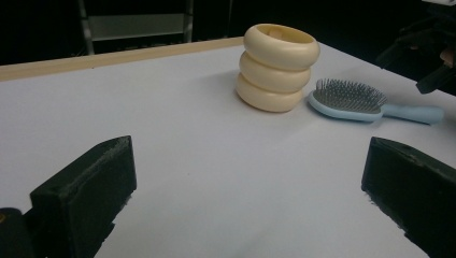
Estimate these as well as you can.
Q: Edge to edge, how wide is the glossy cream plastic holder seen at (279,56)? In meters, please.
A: 0.096 m
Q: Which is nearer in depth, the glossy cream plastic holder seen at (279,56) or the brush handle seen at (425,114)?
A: The glossy cream plastic holder
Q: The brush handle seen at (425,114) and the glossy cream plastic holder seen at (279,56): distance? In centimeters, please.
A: 29.0 cm
